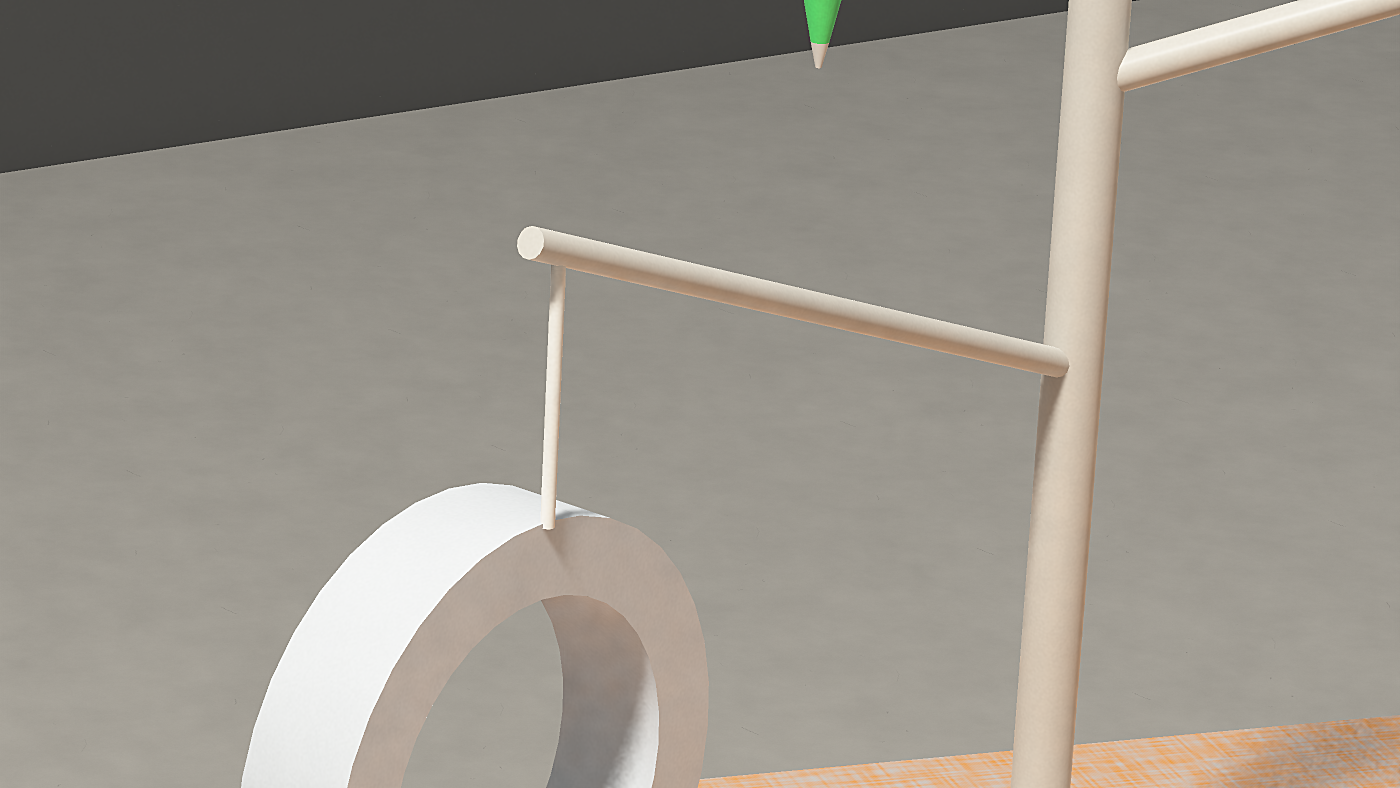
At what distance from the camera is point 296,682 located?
954 mm

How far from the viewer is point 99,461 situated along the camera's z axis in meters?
3.71

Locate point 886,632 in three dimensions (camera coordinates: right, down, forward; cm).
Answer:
(12.2, 15.6, 347.7)

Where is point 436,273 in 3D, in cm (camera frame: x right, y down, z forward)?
(-20.6, -9.4, 415.5)

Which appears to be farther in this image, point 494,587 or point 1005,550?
point 1005,550

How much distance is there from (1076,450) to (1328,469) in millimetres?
2755

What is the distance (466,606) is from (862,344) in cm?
308.9

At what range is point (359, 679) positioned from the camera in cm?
94.7

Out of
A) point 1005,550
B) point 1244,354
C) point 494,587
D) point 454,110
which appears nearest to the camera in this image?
point 494,587

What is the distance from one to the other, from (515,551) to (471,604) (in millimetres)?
14

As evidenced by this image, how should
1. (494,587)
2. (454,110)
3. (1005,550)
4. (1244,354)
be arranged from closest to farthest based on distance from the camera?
(494,587) → (1005,550) → (1244,354) → (454,110)

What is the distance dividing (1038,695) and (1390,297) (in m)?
3.15

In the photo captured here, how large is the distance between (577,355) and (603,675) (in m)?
2.97

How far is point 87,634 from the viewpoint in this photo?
340.5cm

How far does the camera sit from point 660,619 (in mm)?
1005

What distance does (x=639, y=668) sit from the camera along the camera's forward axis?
1009 mm

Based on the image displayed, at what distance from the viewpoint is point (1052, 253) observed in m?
1.08

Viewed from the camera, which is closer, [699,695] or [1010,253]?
[699,695]

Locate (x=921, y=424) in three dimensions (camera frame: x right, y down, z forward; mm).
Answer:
(161, 22, 3872)

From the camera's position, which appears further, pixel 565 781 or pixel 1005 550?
pixel 1005 550

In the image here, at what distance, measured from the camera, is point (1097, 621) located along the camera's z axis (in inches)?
138.37

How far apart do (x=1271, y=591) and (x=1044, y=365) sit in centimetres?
252.6

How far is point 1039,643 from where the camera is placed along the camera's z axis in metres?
1.11
